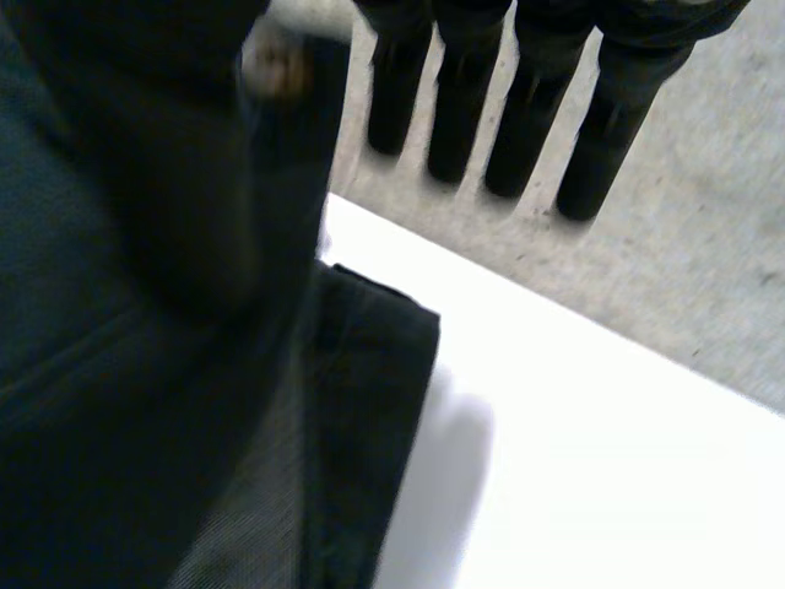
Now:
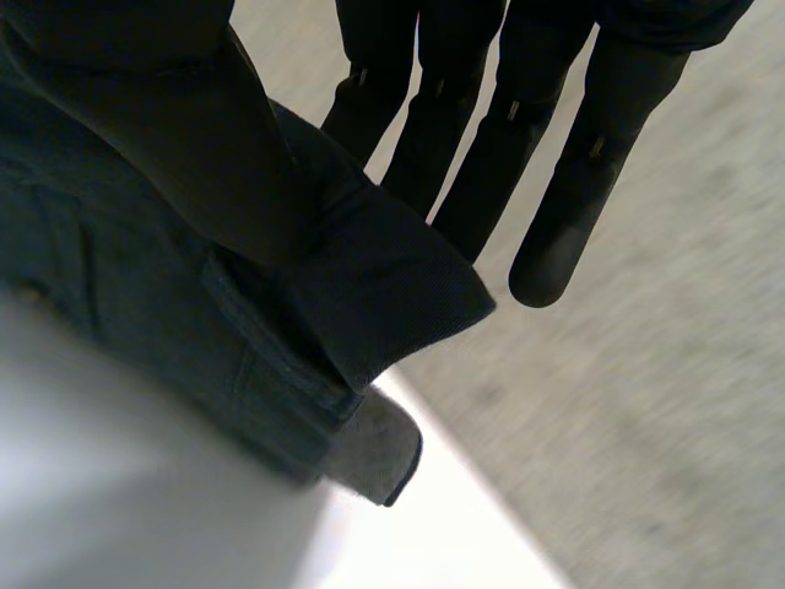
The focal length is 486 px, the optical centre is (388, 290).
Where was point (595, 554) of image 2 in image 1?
[712, 331]
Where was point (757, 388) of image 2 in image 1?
out of view
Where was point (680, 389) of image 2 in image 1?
[752, 120]
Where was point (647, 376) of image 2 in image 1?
[708, 122]
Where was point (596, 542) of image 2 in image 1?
[710, 320]
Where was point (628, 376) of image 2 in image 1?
[687, 132]
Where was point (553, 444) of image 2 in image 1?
[629, 242]
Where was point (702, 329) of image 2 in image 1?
[757, 40]
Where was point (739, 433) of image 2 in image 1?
out of view
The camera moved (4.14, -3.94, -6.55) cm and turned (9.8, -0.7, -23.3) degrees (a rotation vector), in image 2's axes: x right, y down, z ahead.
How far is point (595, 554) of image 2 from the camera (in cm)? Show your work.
In image 1: (712, 331)
Lens distortion: small
Without the rotation = (712, 331) rotated by (-9.8, 0.7, 23.3) degrees = (675, 551)
Parallax in x = 675 - 595 = 80 px
Pixels from centre = 675 - 388 = 287 px
Depth = (focal length · move right - pixels from centre · move ahead) / parallax = (486 · 4.14 - 287 · (-6.55)) / 80 = (2012.04 - (-1879.85)) / 80 = 3891.89 / 80 = 48.6 cm
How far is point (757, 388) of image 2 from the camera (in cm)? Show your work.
In image 1: out of view, so can't triangulate
Depth ≈ 45.3 cm
